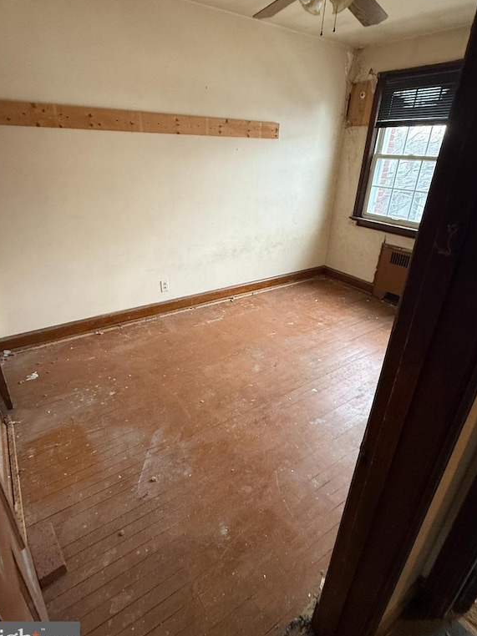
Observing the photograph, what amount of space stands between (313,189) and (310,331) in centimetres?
172

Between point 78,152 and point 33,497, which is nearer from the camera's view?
point 33,497

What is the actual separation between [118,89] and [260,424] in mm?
2473

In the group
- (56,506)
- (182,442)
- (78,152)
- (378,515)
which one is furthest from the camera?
(78,152)

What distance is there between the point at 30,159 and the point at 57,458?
1898mm

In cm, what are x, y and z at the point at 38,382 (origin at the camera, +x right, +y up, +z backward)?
(-134, -43, -224)

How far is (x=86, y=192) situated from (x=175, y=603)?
97.1 inches

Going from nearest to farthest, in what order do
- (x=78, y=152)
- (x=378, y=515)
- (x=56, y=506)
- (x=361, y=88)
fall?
(x=378, y=515) < (x=56, y=506) < (x=78, y=152) < (x=361, y=88)

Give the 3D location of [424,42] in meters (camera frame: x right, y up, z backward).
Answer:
(1.60, 2.38, -2.82)

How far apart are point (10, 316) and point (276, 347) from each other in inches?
80.5

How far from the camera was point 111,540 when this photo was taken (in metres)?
1.40

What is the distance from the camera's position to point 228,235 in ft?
10.8

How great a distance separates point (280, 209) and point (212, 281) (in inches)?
42.0

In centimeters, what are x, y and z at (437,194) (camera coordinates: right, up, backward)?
(31, 19, -52)

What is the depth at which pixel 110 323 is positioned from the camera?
293 centimetres

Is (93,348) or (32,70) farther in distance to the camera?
(93,348)

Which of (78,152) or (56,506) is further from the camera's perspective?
(78,152)

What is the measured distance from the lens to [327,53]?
10.3 ft

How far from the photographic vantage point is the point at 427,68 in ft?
9.37

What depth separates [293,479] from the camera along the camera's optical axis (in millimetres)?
1694

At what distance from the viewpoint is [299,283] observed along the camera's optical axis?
4.05 meters

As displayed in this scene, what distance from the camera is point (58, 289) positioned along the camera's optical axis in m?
2.60

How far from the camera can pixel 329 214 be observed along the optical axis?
13.2 ft
